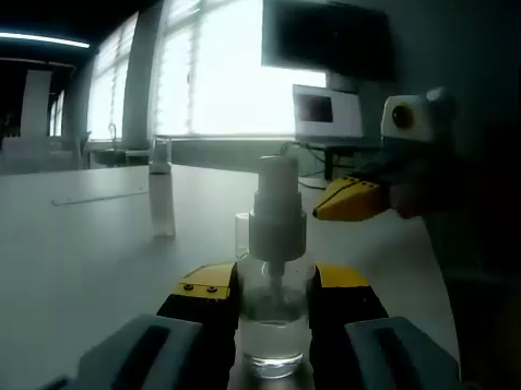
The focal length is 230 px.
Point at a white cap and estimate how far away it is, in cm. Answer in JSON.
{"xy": [276, 217], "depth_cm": 8.3}
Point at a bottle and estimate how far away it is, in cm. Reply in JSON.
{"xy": [161, 167], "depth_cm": 25.5}
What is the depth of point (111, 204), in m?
0.384
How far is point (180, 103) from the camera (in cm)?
193.3
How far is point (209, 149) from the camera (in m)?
1.761
